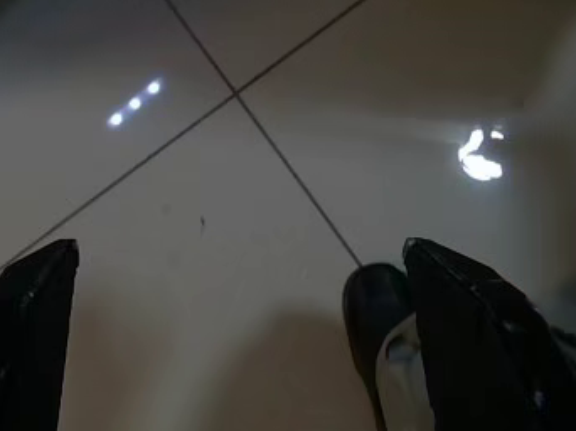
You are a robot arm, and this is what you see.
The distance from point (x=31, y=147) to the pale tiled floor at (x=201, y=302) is 22 centimetres.
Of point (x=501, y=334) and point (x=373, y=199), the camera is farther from point (x=373, y=199).
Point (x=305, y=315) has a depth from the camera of 61 centimetres.
